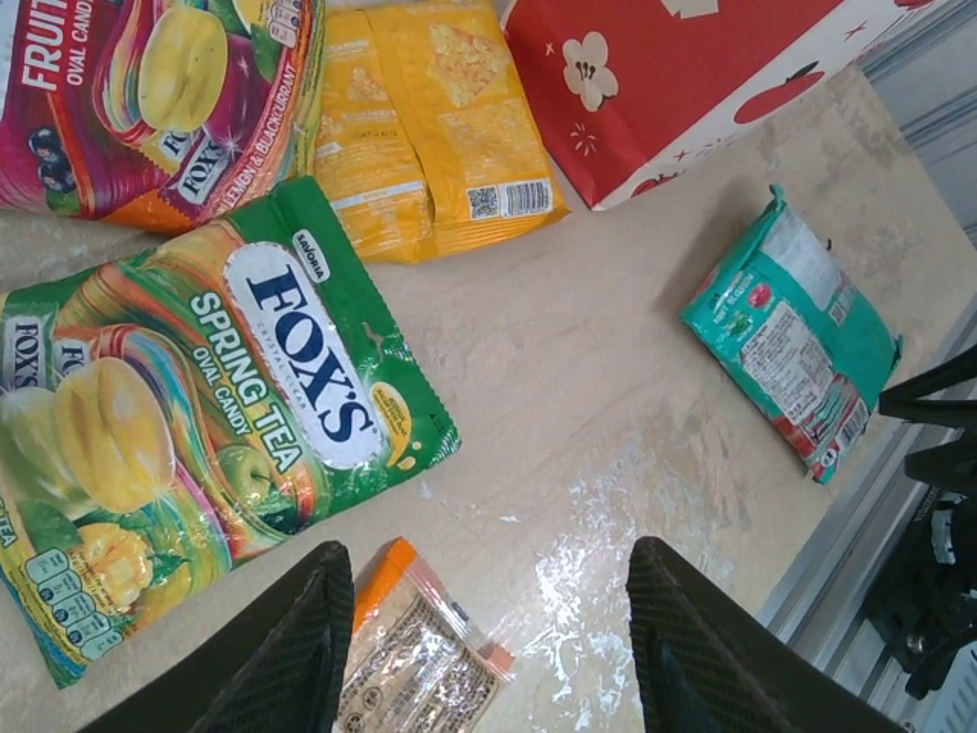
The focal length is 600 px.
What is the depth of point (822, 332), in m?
0.359
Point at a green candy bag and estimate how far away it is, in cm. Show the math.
Pixel: (200, 445)
Endpoints: (91, 269), (256, 555)
Span in the image = sqrt((256 - 91)**2 + (555 - 269)**2) = 330 px
Real span ~ 12.0 cm
Depth = focal length * real span / span in the image = 600 * 12.0 / 330 = 21.8 cm
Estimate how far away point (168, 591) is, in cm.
20.5
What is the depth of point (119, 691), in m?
0.212
